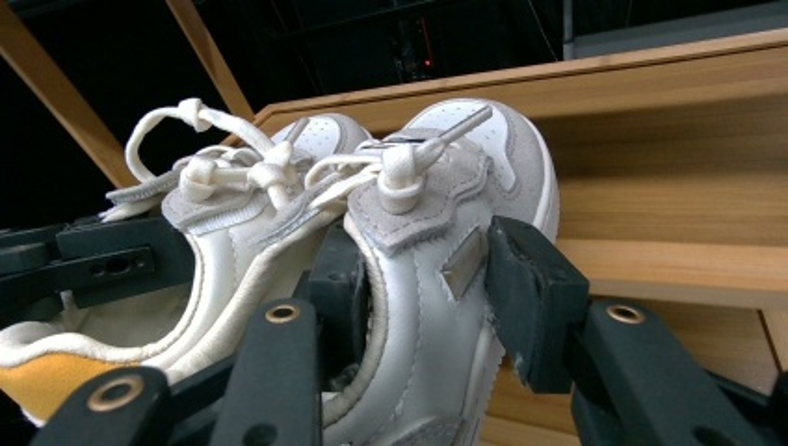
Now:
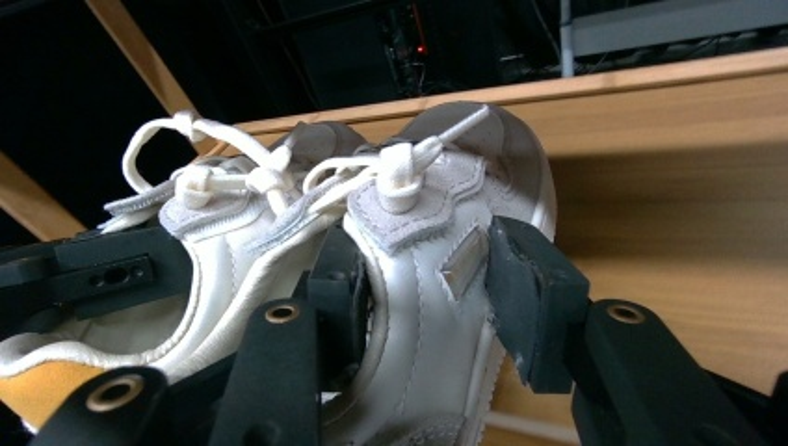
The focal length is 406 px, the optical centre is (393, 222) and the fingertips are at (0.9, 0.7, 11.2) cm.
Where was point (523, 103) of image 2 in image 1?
[528, 80]
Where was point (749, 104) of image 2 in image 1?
[720, 74]
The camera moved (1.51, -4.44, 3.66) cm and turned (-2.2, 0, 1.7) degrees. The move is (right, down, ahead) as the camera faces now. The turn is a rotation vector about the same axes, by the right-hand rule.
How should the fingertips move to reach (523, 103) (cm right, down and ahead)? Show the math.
In image 1: (528, 80)
Lens distortion: small
Without the rotation = (528, 80) rotated by (2.2, 0, -1.7) degrees = (525, 58)
Parallax in y = 58 − 103 = -45 px
Pixels from centre = 58 − 222 = -164 px
Depth = (focal length × move down − pixels from centre × move ahead) / parallax = (406 × (-4.44) − (-164) × 3.66) / (-45) = (-1802.64 − (-600.24)) / (-45) = -1202.4 / (-45) = 26.7 cm
Right of the camera = (x − centre x) × depth / focal length = (523 − 393) × 26.7 / 406 = 8.5 cm
Down from the camera = (y − centre y) × depth / focal length = (103 − 222) × 26.7 / 406 = -7.8 cm
From the fingertips = (right, down, depth) − fingertips = (8.5, -7.8, 26.7) − (0.9, 0.7, 11.2) = (7.6, -8.5, 15.5) cm
Would closing now pinch that exact spot? no
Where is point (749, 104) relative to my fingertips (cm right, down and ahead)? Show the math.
In image 1: (720, 74)
Lens distortion: small
Without the rotation = (720, 74) rotated by (2.2, 0, -1.7) degrees = (720, 46)
Parallax in y = 46 − 104 = -58 px
Pixels from centre = 46 − 222 = -176 px
Depth = (focal length × move down − pixels from centre × move ahead) / parallax = (406 × (-4.44) − (-176) × 3.66) / (-58) = (-1802.64 − (-644.16)) / (-58) = -1158.48 / (-58) = 20.0 cm
Right of the camera ≈ 17.8 cm
Down from the camera ≈ -5.9 cm
From the fingertips = (right, down, depth) − fingertips = (17.8, -5.9, 20.0) − (0.9, 0.7, 11.2) = (16.9, -6.6, 8.8) cm
Would closing now pinch that exact spot? no
